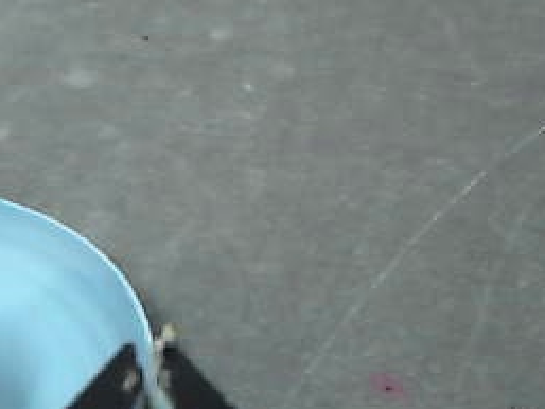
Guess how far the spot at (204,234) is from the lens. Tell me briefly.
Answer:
Roughly 362 mm.
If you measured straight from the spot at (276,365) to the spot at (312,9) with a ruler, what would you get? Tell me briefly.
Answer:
Roughly 283 mm in a straight line.
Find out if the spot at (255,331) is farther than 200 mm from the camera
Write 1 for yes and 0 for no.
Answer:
1
